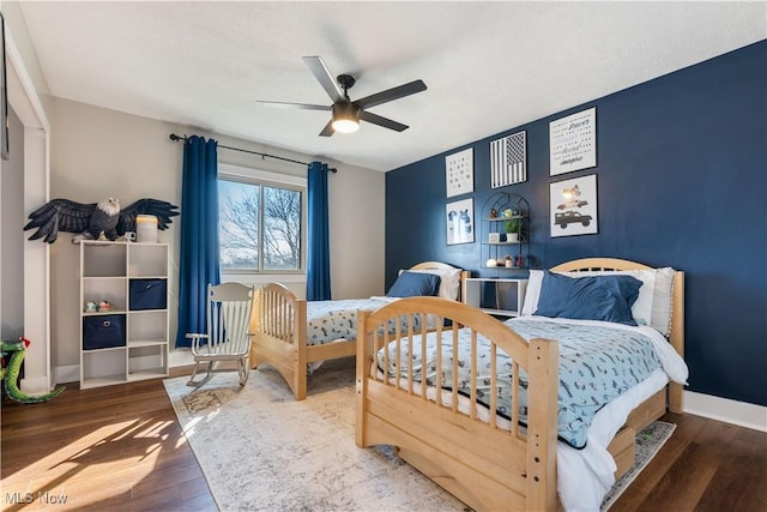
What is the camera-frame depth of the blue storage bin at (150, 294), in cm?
336.7
